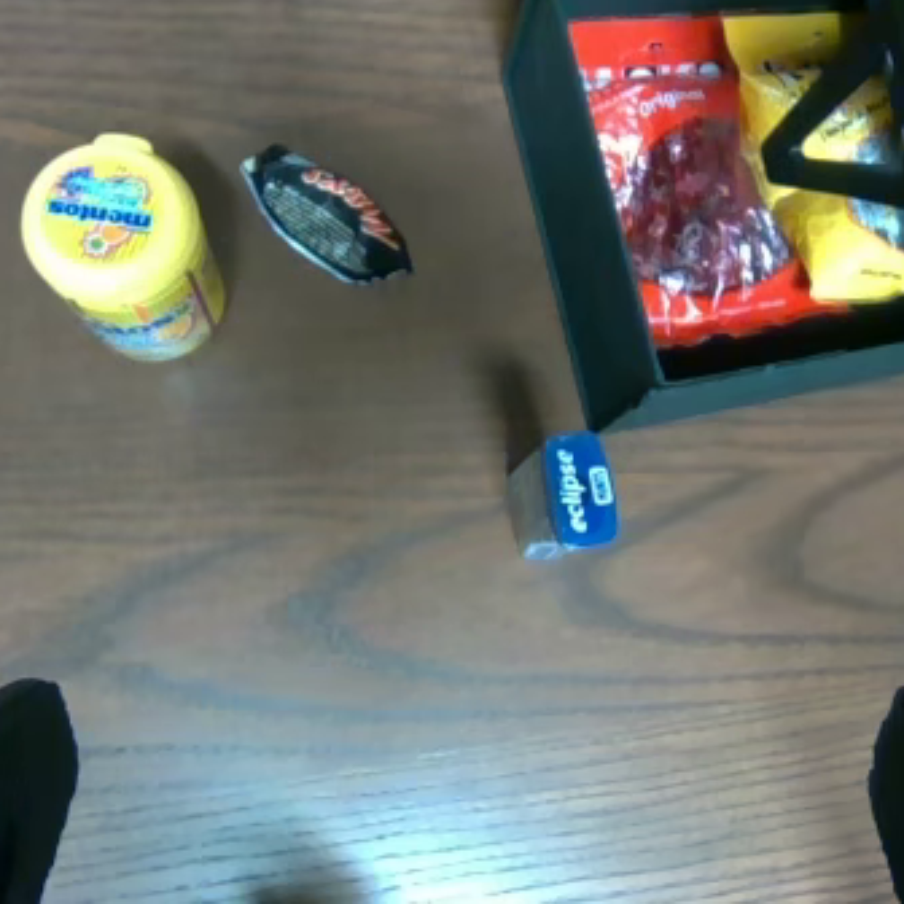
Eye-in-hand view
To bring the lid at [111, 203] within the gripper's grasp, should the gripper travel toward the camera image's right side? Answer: No
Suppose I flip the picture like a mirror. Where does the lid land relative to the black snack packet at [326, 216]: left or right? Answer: Right
